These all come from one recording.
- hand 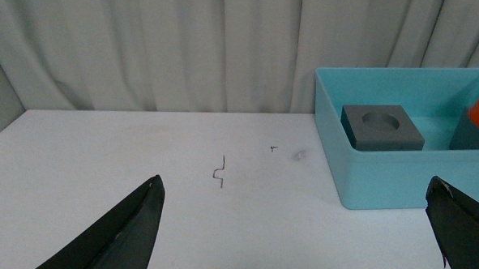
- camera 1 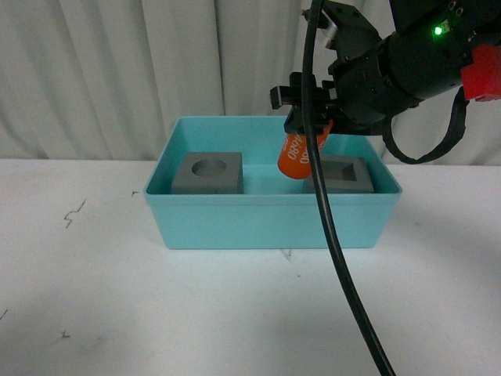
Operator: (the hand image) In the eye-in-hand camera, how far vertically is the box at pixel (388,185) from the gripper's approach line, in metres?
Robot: down 0.206 metres
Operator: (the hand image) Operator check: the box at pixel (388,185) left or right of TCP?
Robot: right
